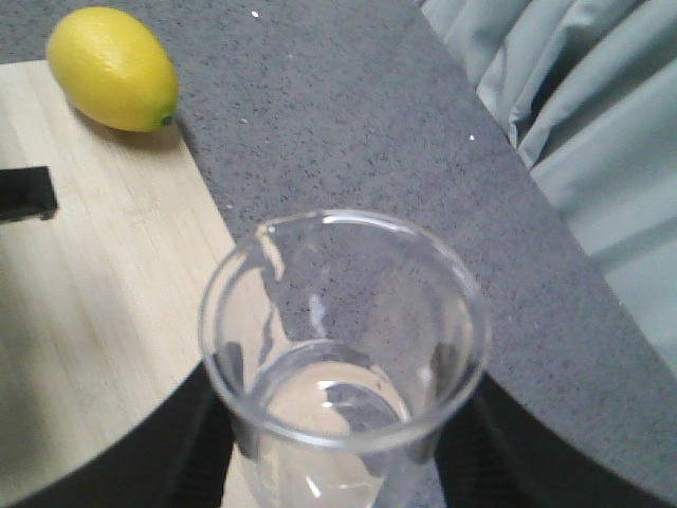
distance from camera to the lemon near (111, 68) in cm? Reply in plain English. 30.0 cm.
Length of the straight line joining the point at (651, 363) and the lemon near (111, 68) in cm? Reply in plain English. About 49.7 cm apart.
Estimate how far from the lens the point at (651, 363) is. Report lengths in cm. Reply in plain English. I'd estimate 47.7 cm.
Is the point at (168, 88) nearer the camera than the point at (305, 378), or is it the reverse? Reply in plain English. The point at (305, 378), by the look of it.
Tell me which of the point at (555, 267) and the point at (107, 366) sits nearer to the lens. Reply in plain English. The point at (107, 366) is closer.
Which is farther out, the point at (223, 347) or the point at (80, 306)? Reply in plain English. That's the point at (80, 306).
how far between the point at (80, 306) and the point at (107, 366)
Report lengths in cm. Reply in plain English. Estimated: 3.8 cm.
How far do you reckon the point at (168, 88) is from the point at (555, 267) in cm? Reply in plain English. About 36.8 cm, straight-line.
